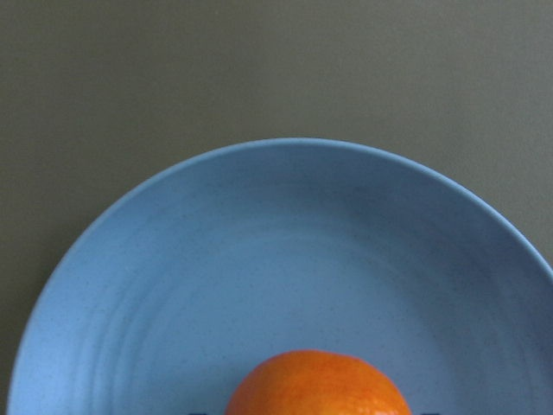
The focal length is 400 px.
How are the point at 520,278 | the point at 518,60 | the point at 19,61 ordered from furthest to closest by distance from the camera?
the point at 19,61 → the point at 518,60 → the point at 520,278

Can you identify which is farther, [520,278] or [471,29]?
[471,29]

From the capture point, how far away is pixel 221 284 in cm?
18.0

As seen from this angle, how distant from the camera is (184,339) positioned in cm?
18.0

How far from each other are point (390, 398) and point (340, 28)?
0.157 m

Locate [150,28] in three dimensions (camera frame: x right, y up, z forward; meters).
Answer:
(-0.061, 0.086, 0.193)

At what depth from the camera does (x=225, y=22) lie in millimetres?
190

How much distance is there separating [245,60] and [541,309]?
162 millimetres

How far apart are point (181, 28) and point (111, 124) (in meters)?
0.057

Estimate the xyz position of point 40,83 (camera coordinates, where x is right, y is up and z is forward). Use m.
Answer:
(-0.117, 0.060, 0.196)

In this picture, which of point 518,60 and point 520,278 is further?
point 518,60

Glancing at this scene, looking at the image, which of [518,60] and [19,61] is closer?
[518,60]

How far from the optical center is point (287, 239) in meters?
0.178

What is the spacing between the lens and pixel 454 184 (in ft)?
0.505

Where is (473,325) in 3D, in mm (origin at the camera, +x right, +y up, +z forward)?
(82, -50, 166)

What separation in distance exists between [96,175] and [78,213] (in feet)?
0.066

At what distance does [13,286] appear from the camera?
0.190 meters

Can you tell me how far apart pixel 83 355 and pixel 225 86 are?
0.135 metres

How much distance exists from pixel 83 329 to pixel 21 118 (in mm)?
108

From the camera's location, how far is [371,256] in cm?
17.5

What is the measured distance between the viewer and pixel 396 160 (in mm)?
154

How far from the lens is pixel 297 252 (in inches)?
7.00

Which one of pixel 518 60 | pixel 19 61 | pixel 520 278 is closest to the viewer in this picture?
pixel 520 278
